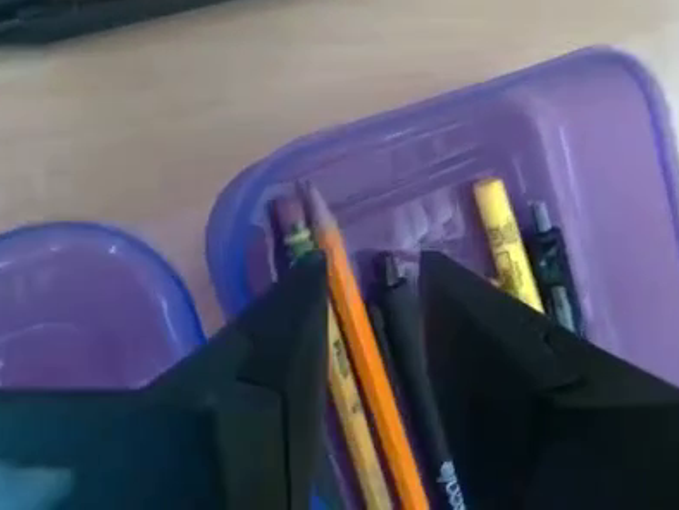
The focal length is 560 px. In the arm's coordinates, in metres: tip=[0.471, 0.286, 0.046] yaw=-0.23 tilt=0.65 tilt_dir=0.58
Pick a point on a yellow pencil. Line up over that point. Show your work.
Yellow pencil: at (497, 214)
Spot straight below the gripper: (288, 284)
Gap right in the image ≈ 0.066 m
Gap up in the image ≈ 0.020 m
Image right, in the arm's axes = (cos(yaw), sin(yaw)) = (cos(-0.23), sin(-0.23)) = (0.974, -0.228)
Image up, in the arm's axes = (-sin(yaw), cos(yaw)) = (0.228, 0.974)
Move = gap right × image right + gap up × image up = 0.066 × (0.974, -0.228) + 0.020 × (0.228, 0.974) = (0.069, 0.004) m
New position = tip + move = (0.471, 0.286) + (0.069, 0.004) = (0.540, 0.290) m
Distance to move = √(0.069² + 0.004²) = 0.069 m
Lined up to begin with (within 0.02 m)? 0.069 ≥ 0.02, so no
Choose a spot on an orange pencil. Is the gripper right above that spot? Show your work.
Orange pencil: at (321, 219)
Spot straight below the gripper: (288, 284)
Gap right in the image ≈ 0.008 m
Gap up in the image ≈ 0.016 m
Image right, in the arm's axes = (cos(yaw), sin(yaw)) = (cos(-0.23), sin(-0.23)) = (0.974, -0.228)
Image up, in the arm's axes = (-sin(yaw), cos(yaw)) = (0.228, 0.974)
Move = gap right × image right + gap up × image up = 0.008 × (0.974, -0.228) + 0.016 × (0.228, 0.974) = (0.011, 0.014) m
New position = tip + move = (0.471, 0.286) + (0.011, 0.014) = (0.482, 0.300) m
Distance to move = √(0.011² + 0.014²) = 0.018 m
Lined up (within 0.02 m)? 0.018 < 0.02, so yes
